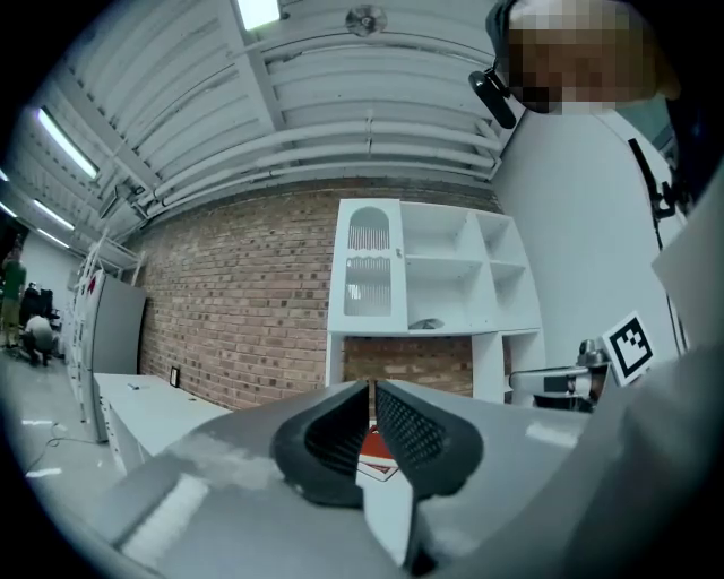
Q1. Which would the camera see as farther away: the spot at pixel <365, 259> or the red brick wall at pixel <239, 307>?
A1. red brick wall at pixel <239, 307>

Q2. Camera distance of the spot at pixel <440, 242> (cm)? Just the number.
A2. 95.9

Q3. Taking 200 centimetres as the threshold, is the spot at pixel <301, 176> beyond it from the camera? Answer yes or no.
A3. No.

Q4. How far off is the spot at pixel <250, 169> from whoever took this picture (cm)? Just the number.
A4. 104.8

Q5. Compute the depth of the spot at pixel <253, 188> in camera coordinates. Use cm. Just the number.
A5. 127.4

